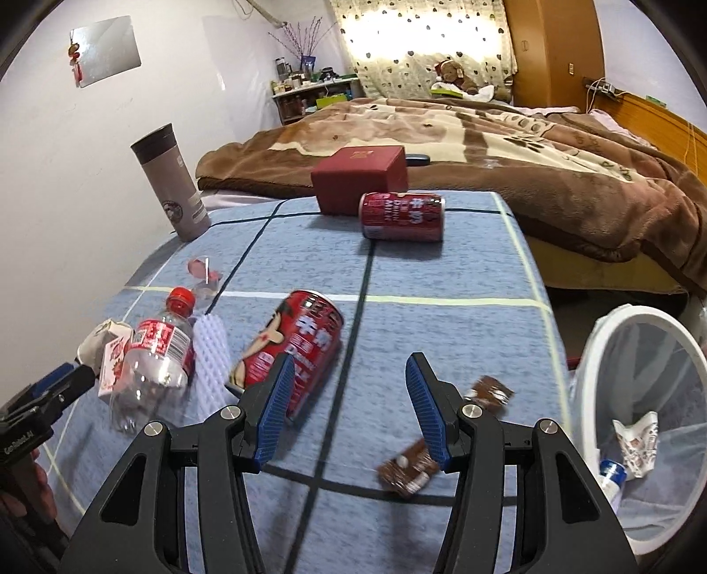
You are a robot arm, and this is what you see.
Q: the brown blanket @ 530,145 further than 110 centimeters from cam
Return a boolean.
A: false
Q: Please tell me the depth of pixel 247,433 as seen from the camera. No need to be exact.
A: 7 centimeters
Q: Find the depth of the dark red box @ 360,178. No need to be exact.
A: 29 centimeters
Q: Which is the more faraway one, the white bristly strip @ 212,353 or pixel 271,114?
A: pixel 271,114
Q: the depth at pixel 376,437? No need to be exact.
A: 15 centimeters
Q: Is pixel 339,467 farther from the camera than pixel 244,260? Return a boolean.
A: false
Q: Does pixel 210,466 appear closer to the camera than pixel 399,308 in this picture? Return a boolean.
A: true
